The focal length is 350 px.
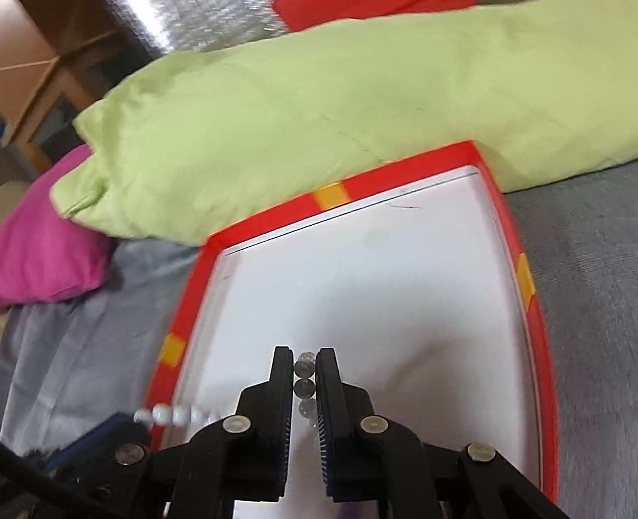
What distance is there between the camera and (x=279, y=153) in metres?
0.277

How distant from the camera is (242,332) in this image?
0.874ft

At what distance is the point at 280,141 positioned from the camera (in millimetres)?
272

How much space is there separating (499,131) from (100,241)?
0.537 m

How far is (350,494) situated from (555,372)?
133 millimetres

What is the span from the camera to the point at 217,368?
0.255 meters

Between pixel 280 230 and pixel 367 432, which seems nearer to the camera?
pixel 367 432

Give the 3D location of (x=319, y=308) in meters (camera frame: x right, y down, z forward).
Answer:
(0.000, 0.034, 0.239)

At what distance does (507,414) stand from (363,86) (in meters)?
0.235

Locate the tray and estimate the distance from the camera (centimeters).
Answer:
[408, 167], 25.5 centimeters

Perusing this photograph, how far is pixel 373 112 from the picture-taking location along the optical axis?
24.5cm

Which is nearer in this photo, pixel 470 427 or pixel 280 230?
pixel 470 427

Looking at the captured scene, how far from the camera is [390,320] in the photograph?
203 mm

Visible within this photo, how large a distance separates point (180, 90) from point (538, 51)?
336mm

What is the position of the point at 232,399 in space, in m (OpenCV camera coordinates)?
(-0.060, 0.099, 0.226)

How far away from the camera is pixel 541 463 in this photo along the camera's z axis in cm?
10.9

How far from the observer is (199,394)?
0.247 m

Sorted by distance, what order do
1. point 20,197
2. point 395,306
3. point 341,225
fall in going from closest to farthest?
point 395,306
point 341,225
point 20,197
